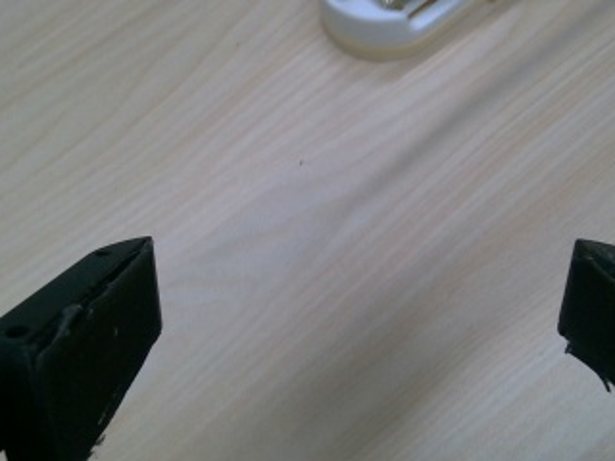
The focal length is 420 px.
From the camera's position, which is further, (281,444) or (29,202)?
(29,202)

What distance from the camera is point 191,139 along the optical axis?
0.700ft

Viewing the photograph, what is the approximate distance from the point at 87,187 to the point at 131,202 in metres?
0.027

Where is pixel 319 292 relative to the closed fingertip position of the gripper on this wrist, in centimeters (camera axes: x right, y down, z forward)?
(-0.8, 2.0, 6.9)

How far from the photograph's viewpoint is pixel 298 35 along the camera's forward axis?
0.221 meters

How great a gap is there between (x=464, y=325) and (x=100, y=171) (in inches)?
7.45

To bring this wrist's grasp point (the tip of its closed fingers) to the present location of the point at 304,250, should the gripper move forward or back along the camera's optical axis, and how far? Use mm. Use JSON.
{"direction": "forward", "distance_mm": 75}

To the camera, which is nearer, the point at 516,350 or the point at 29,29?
the point at 516,350

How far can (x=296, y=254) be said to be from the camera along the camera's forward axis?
18.9 centimetres

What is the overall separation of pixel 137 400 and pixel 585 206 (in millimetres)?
211

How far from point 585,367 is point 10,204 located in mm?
277

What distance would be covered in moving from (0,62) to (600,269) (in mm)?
307

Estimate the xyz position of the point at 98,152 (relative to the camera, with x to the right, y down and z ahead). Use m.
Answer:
(-0.108, -0.040, 0.219)

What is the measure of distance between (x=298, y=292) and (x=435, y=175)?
0.082 metres

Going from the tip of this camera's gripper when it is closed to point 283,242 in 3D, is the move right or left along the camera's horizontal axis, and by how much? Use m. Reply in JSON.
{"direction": "left", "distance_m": 0.024}

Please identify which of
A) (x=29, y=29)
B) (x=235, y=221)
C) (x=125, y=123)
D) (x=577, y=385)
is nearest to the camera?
(x=577, y=385)

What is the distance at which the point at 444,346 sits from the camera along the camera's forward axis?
16.8 cm

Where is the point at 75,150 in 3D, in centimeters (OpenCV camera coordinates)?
(-12.1, -4.2, 22.1)

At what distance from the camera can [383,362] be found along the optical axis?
170 mm

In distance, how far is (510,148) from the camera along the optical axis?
0.189 metres

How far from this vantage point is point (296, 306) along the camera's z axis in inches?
7.16

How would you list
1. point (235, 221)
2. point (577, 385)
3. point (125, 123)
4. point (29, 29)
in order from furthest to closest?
point (29, 29) → point (125, 123) → point (235, 221) → point (577, 385)

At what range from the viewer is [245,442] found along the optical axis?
0.559 feet

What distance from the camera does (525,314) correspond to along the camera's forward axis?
0.167 meters

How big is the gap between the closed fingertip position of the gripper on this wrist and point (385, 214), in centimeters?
7.9

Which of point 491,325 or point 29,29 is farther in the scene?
point 29,29

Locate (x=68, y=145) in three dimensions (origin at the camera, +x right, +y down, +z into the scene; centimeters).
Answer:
(-12.6, -4.5, 22.3)
